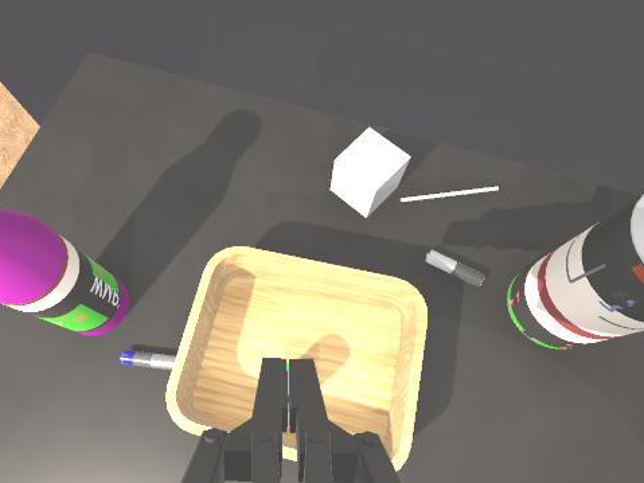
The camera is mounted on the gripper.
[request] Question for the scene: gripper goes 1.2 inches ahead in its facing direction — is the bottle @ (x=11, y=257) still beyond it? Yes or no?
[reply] yes
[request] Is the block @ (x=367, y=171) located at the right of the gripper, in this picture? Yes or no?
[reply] yes
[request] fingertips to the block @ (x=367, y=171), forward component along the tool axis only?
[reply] Around 17.2 centimeters forward.
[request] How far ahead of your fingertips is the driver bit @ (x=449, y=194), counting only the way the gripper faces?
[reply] Estimated 19.9 centimeters.
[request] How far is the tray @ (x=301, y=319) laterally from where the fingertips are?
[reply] Should be 1.4 centimeters to the right.
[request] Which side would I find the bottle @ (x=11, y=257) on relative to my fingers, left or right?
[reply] left
